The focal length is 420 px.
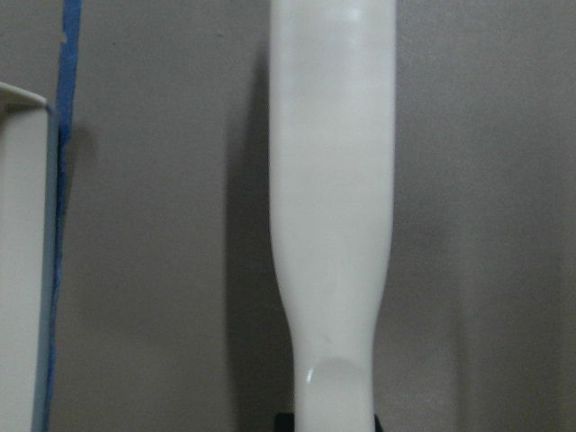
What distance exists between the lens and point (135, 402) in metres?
0.210

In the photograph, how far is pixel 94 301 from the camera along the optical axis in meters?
0.214

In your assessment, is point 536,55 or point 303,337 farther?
point 536,55

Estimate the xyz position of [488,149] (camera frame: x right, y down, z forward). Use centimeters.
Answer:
(10.2, -3.3, 21.4)

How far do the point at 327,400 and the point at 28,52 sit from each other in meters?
0.231

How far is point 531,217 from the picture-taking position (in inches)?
8.32

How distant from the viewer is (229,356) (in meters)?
0.210

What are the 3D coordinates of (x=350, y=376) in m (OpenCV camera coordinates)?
(0.018, 0.047, 0.122)

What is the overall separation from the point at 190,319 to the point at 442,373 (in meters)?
0.129

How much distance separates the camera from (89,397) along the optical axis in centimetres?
21.1

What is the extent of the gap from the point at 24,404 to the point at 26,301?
0.052m

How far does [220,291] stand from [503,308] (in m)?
0.143

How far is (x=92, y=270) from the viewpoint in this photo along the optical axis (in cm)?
21.5

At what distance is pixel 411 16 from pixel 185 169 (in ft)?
0.472

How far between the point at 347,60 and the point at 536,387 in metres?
0.188

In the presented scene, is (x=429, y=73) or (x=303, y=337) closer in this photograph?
(x=303, y=337)

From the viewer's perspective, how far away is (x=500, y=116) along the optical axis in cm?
21.5

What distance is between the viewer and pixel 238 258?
213 millimetres

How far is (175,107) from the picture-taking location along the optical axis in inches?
8.63

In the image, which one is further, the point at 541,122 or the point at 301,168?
the point at 541,122

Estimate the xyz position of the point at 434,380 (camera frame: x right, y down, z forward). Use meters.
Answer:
(0.072, 0.083, 0.207)
